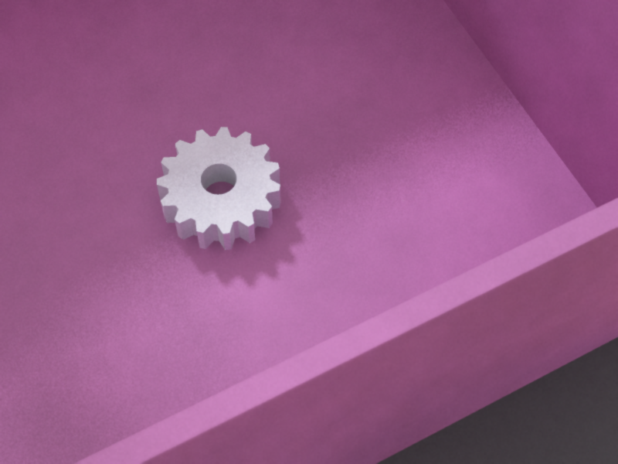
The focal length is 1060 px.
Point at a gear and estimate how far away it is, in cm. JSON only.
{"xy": [227, 207], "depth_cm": 39.6}
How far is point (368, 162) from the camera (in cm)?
42.2
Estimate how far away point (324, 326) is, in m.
0.389
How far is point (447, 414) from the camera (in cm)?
35.9
